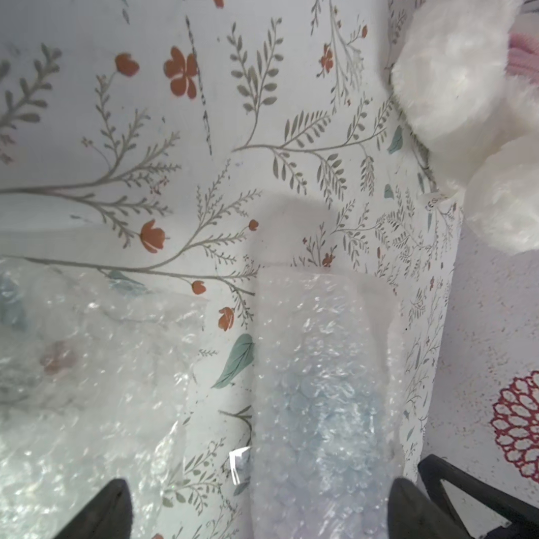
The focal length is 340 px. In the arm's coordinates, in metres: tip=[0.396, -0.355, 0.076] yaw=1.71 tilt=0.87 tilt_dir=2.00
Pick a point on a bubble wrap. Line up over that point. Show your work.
Bubble wrap: pixel (326, 454)
Spot straight below the gripper: (139, 406)
Gap right in the picture ≈ 0.072 m
Gap up in the picture ≈ -0.040 m
Picture right, in the arm's axes = (cos(yaw), sin(yaw)) = (cos(1.71), sin(1.71)) = (-0.139, 0.990)
Picture up, in the arm's axes = (-sin(yaw), cos(yaw)) = (-0.990, -0.139)
Move = gap right × picture right + gap up × picture up = 0.072 × (-0.139, 0.990) + (-0.040) × (-0.990, -0.139) = (0.030, 0.077) m
New position = tip + move = (0.396, -0.355) + (0.030, 0.077) = (0.426, -0.278) m
Distance to move = √(0.030² + 0.077²) = 0.083 m
Lined up before moving (within 0.02 m)? 0.083 ≥ 0.02, so no
